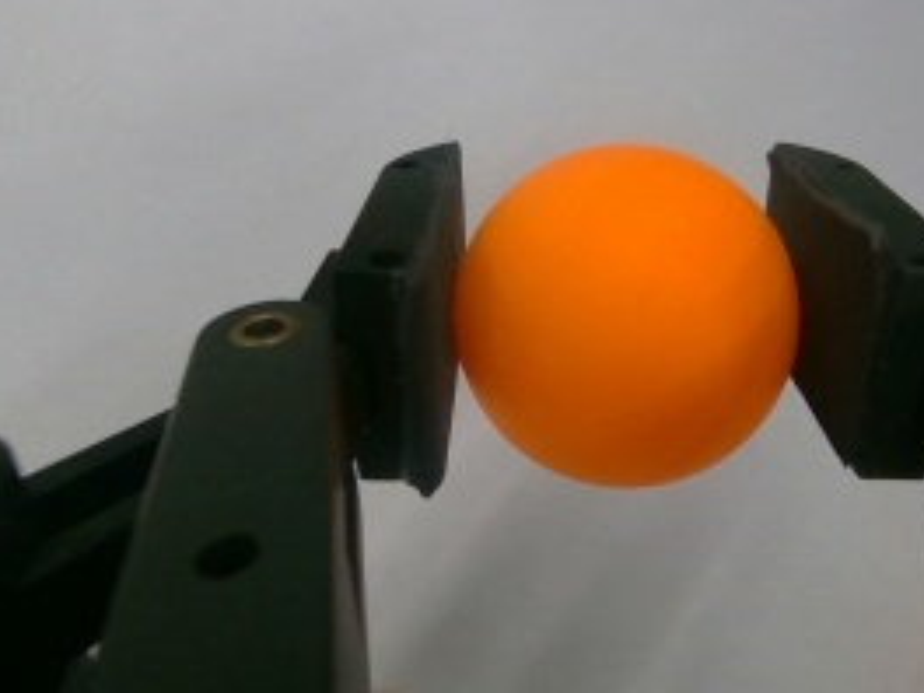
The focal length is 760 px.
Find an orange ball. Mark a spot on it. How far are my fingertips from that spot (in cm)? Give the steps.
Where the fingertips would meet: at (600, 240), depth ≈ 10.8 cm
Orange ball: at (628, 313), depth ≈ 8.5 cm
Forward = object depth − fingertip depth = 8.5 − 10.8 = -2.3 cm
Right of the fingertips ≈ 0.2 cm
Down from the fingertips ≈ 0.9 cm
Distance = √(forward² + right² + down²) = √((-2.3)² + 0.2² + 0.9²) = 2.5 cm
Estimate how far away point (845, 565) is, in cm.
16.2
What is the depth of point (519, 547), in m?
0.152
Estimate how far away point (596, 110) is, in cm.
21.2
